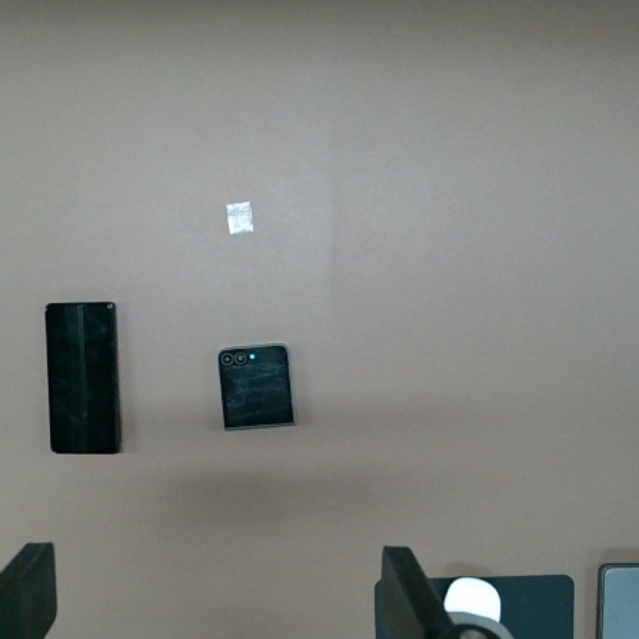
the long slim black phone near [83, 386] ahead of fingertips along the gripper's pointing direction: 40.5 centimetres.
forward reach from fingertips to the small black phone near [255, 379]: 40.2 centimetres.
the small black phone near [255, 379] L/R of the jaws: Right.
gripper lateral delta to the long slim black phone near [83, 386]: Left by 16.6 centimetres.
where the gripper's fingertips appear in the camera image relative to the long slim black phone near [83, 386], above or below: Below.
